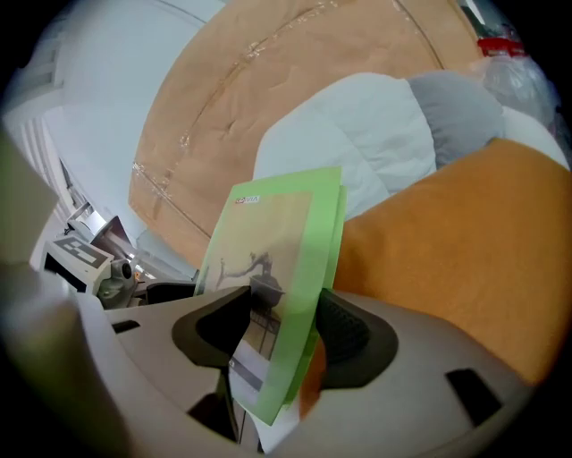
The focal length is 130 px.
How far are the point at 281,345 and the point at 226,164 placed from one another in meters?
0.510

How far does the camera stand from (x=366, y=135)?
0.691 feet

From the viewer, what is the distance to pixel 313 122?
0.244 meters

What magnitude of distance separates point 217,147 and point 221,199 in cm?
20.4

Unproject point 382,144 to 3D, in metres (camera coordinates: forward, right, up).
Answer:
(0.203, 0.191, 0.155)

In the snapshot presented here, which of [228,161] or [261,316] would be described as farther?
[228,161]

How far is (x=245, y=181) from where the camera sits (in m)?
0.468

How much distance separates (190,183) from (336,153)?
55.7cm

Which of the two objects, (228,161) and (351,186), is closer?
(351,186)

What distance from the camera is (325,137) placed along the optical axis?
0.239 meters

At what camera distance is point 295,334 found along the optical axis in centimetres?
7.6

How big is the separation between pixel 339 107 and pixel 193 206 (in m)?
0.651

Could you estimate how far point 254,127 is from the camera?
1.173 feet

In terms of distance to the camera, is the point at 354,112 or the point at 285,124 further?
the point at 285,124

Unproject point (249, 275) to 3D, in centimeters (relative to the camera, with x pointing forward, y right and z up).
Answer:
(11.1, -3.0, -4.4)

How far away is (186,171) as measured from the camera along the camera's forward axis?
45.8 cm

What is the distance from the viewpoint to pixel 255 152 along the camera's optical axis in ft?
1.330

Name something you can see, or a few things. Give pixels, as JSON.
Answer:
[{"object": "book", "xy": [286, 268]}]
